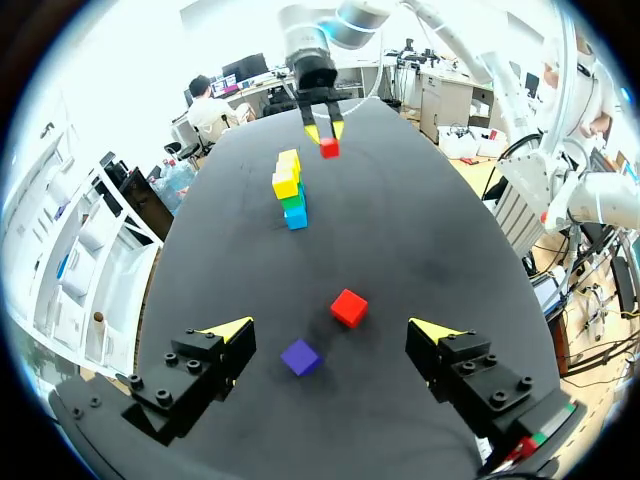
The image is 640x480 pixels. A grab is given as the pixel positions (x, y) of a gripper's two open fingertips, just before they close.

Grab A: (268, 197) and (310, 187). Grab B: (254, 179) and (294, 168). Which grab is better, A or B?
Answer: A

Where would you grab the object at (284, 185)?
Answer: [[267, 195], [311, 171]]

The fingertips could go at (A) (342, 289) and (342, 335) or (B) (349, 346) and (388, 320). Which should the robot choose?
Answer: A

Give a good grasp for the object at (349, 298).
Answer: [[332, 299], [368, 324]]

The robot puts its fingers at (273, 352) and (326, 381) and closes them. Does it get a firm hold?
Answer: Yes

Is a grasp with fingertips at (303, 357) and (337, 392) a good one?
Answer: No

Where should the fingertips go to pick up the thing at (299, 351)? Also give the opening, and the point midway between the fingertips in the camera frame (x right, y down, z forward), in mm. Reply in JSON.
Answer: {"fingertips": [[290, 343], [321, 375]], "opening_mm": 54, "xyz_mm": [-28, 130, 214]}

